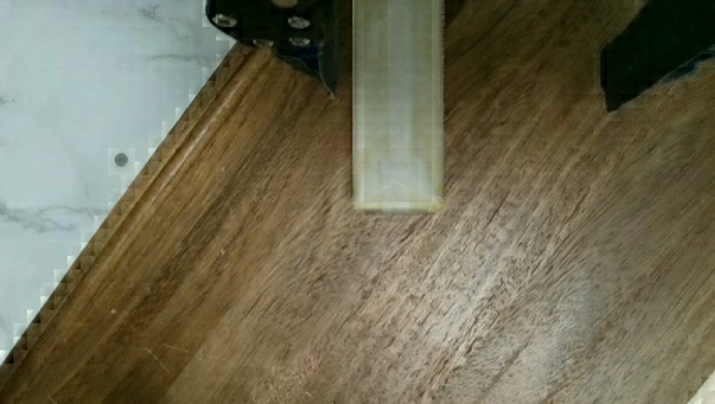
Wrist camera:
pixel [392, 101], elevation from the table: 3.1cm
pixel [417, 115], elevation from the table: 3.1cm
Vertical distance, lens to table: 21.2cm
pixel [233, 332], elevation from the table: 0.0cm
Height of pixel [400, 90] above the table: 3.1cm
